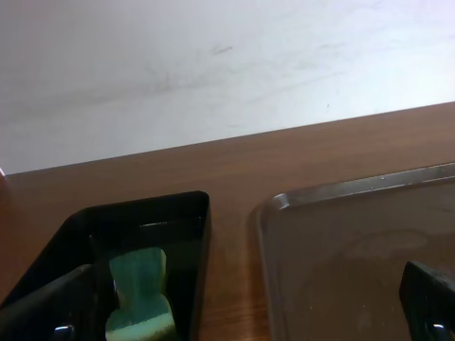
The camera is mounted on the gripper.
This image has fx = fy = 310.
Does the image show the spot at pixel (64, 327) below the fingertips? yes
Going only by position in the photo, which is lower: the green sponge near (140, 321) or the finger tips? the green sponge near (140, 321)
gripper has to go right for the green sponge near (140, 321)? no
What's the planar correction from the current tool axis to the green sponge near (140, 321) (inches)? 3.6 in left, then 6.0 in down
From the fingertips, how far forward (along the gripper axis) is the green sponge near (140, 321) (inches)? 4.0 in
